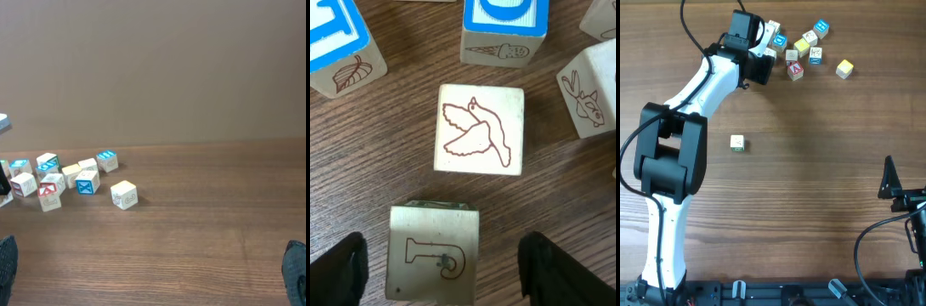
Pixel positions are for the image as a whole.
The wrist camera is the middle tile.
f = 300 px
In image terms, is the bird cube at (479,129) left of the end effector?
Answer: No
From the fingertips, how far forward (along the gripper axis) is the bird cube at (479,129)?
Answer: Around 2.0 centimeters
